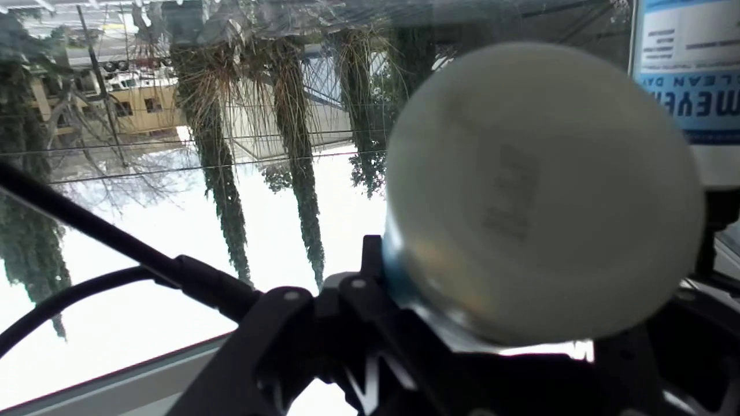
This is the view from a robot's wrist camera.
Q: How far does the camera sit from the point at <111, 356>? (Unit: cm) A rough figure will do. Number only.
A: 40
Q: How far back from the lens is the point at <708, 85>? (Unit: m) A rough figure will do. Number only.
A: 0.18
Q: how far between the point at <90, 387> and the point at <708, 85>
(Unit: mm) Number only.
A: 489
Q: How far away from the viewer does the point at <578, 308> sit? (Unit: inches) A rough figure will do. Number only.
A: 3
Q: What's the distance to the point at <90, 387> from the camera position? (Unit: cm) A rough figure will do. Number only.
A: 38
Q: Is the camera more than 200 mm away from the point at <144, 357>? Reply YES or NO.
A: YES
